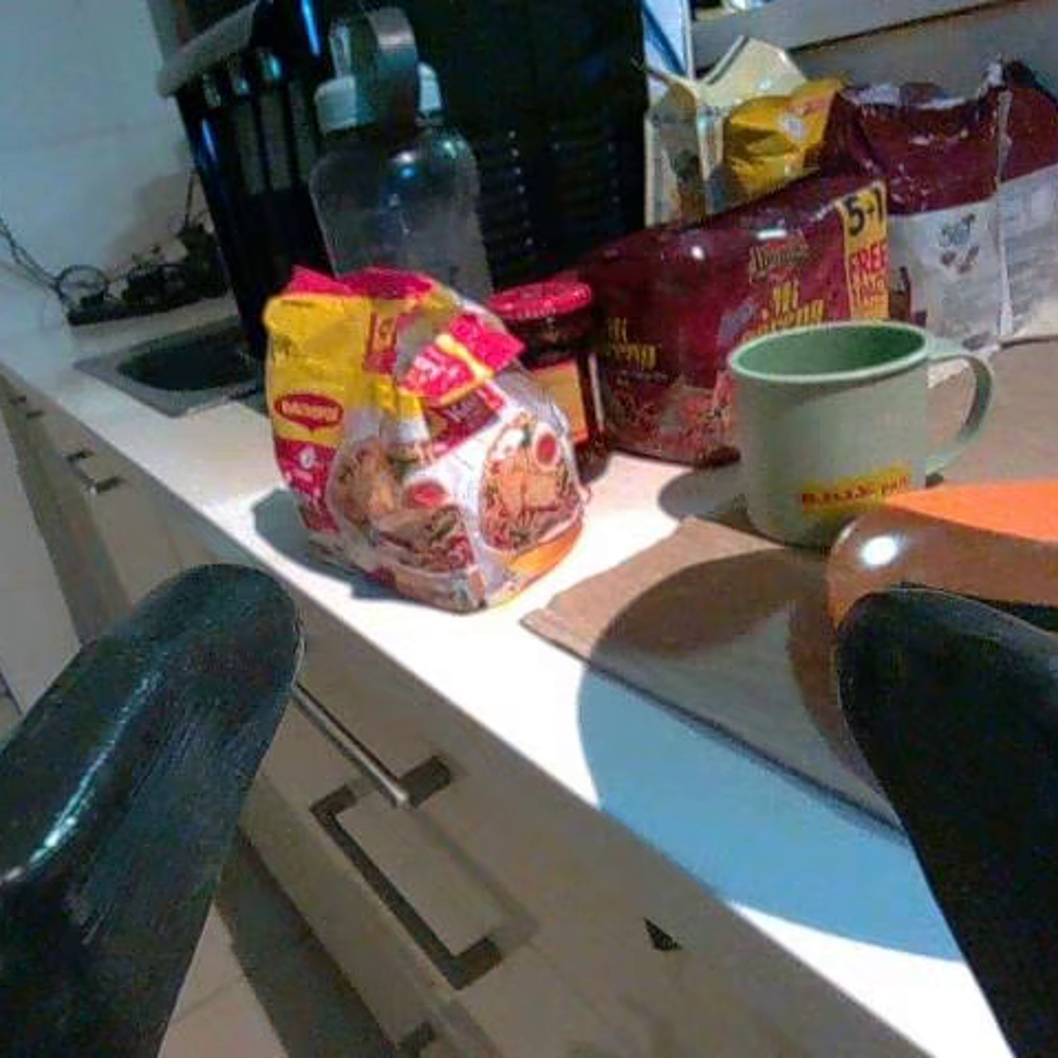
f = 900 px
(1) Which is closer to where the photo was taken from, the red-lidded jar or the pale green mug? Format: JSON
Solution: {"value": "pale green mug"}
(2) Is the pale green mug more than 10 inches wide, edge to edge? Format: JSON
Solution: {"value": false}
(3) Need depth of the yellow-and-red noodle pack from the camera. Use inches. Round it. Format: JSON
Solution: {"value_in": 14}
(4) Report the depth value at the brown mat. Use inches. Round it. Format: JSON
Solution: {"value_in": 13}
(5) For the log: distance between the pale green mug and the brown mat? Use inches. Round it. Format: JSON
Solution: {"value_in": 4}
